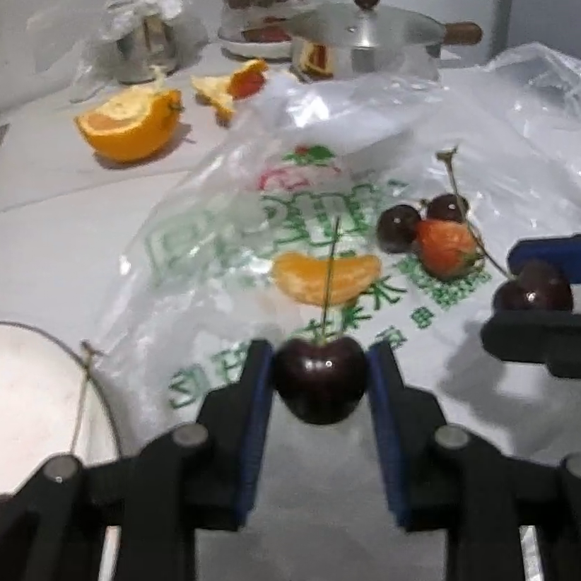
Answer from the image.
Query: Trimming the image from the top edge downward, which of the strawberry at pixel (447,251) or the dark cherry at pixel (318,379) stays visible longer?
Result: The dark cherry
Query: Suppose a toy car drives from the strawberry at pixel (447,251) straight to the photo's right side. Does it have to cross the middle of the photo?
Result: No
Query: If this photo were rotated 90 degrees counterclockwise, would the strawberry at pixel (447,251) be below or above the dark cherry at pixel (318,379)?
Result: Above
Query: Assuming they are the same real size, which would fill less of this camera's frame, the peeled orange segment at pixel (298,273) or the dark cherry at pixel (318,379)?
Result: The peeled orange segment
